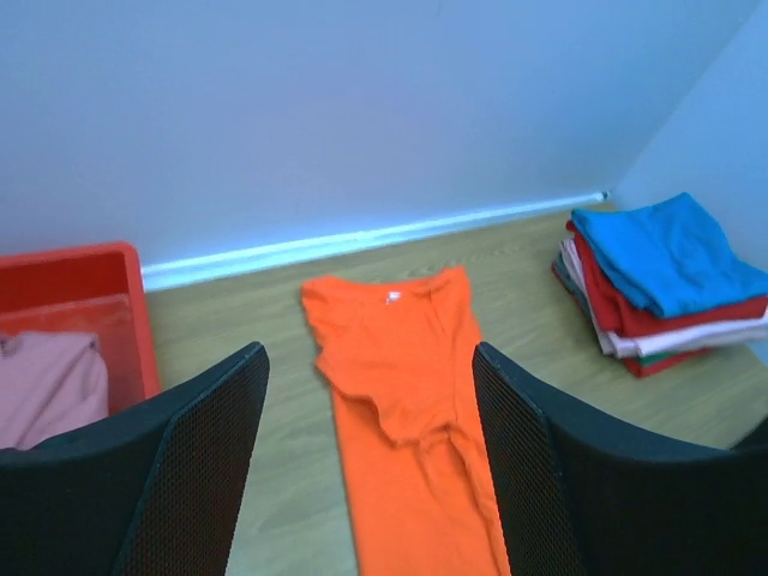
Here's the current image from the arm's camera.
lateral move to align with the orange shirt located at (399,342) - 2.1 centimeters right
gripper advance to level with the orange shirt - 25.3 centimeters
